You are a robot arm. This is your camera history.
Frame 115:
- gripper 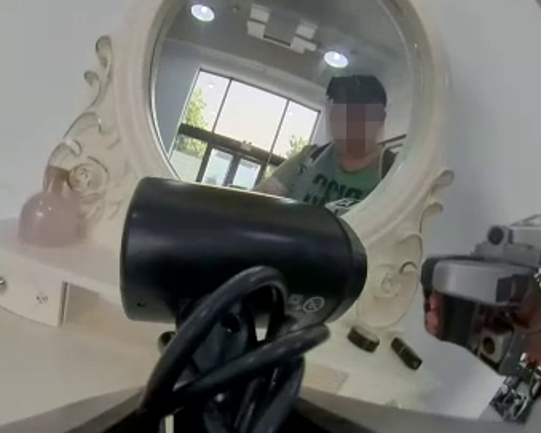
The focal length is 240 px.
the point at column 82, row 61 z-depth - 29 cm
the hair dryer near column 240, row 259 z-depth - 11 cm
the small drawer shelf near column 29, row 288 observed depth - 19 cm
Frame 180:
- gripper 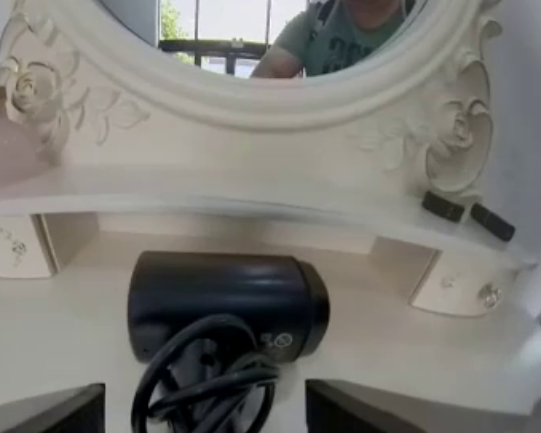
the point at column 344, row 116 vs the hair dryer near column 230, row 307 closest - the hair dryer near column 230, row 307
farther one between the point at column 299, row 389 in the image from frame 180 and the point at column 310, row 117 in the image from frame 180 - the point at column 310, row 117 in the image from frame 180
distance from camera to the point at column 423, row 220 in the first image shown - 41 cm
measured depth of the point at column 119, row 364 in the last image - 13 cm
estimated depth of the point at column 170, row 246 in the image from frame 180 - 28 cm
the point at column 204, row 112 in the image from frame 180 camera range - 25 cm
